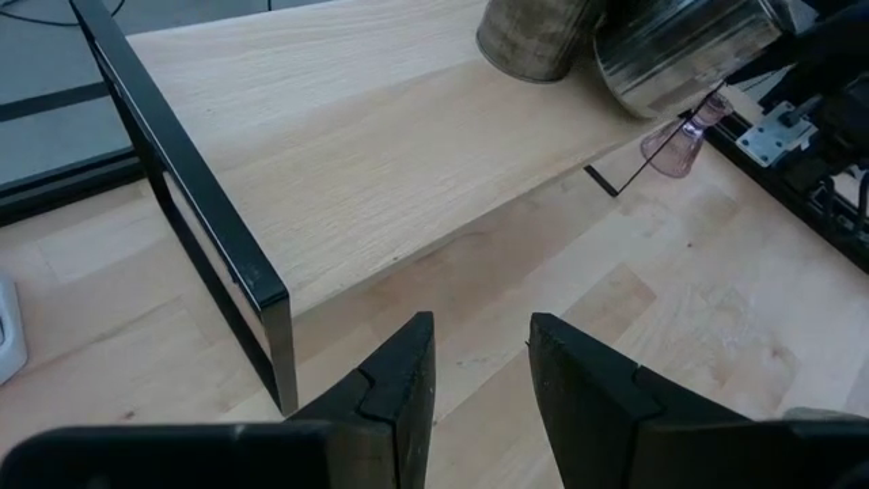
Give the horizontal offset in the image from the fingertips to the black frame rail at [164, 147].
12.0 cm to the left.
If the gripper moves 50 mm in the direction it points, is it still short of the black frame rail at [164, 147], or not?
Yes.
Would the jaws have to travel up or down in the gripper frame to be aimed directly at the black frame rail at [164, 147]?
Up.
